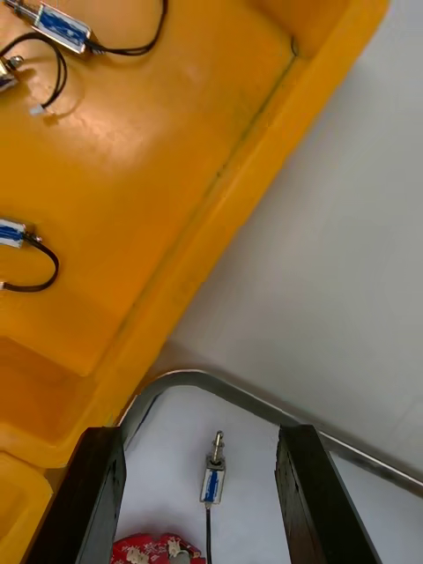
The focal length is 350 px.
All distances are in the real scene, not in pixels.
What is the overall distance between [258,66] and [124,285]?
0.548 ft

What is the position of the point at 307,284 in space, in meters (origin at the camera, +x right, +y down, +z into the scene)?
(0.075, 0.008, 0.248)

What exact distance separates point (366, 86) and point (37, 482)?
1.029ft

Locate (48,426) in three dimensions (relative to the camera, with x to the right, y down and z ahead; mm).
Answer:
(-88, 88, 197)

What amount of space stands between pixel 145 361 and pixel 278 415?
0.108 m

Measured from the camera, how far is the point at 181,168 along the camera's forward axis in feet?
0.743

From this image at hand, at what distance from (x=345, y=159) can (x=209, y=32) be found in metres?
0.119

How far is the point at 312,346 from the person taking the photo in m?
0.258

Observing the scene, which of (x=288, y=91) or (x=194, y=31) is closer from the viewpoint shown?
(x=288, y=91)

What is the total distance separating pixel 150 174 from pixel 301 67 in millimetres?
107

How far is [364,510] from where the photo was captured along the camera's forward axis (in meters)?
0.285

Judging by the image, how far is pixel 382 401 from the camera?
27.1 cm

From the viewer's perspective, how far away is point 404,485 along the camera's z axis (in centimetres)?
27.4

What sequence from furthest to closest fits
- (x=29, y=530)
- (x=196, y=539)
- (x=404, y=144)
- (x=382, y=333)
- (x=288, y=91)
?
(x=196, y=539), (x=382, y=333), (x=404, y=144), (x=29, y=530), (x=288, y=91)

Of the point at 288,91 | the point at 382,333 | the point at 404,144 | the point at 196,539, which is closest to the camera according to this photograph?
the point at 288,91

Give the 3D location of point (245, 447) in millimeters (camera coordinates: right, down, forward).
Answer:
(33, 135, 268)

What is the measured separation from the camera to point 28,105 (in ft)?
0.698

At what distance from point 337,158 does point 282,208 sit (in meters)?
0.049

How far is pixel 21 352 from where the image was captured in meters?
0.237

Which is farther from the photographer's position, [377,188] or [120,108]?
[377,188]

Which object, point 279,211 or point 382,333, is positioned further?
point 382,333

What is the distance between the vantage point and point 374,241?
245 mm

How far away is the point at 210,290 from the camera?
9.64 inches
